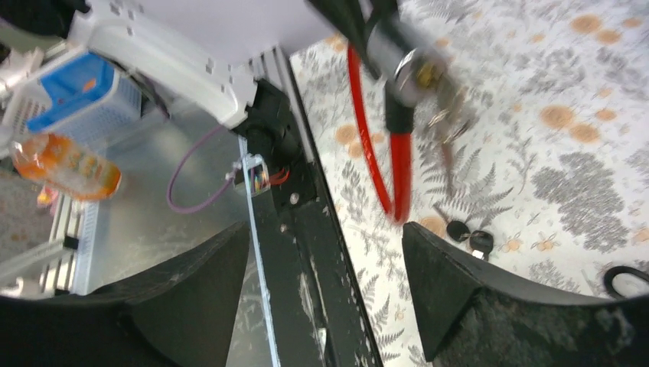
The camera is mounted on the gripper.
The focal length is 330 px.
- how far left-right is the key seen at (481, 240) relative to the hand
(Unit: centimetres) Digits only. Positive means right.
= 18.6
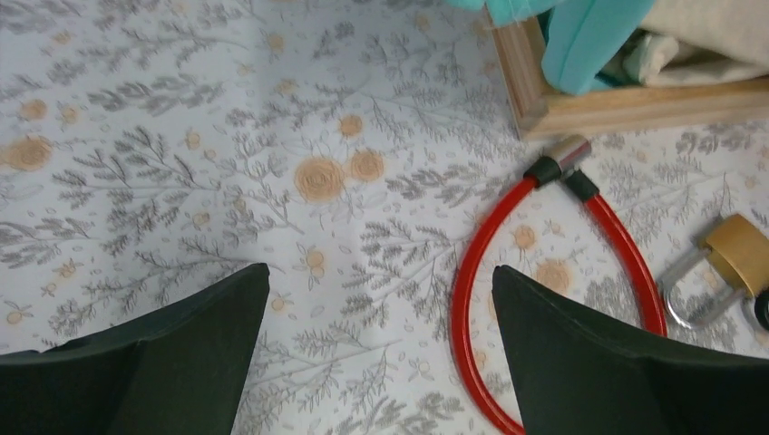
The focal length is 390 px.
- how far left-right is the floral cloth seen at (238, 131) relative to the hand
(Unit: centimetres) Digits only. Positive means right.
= -12.0
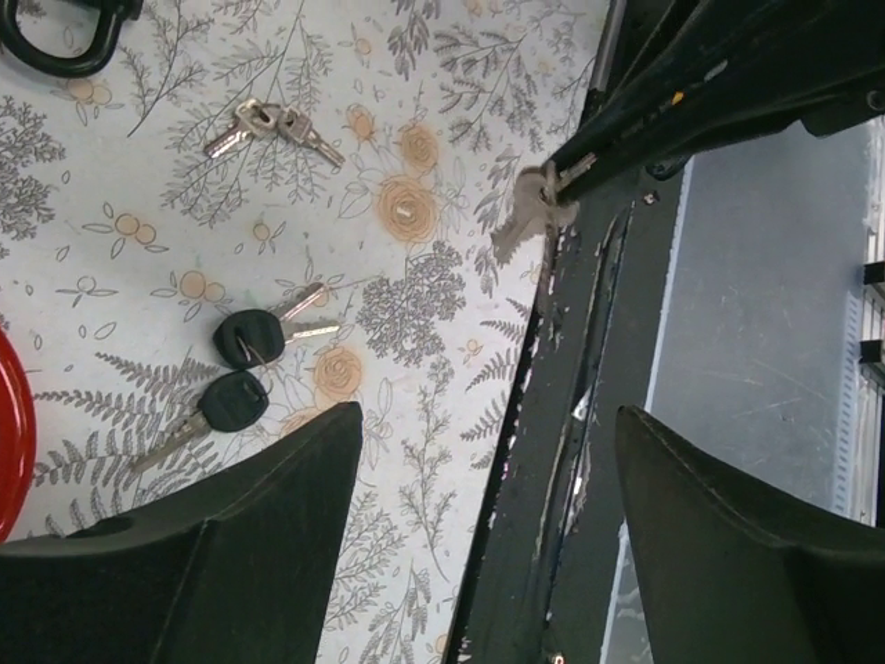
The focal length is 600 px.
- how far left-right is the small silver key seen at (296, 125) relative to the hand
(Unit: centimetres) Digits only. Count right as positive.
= -10.3
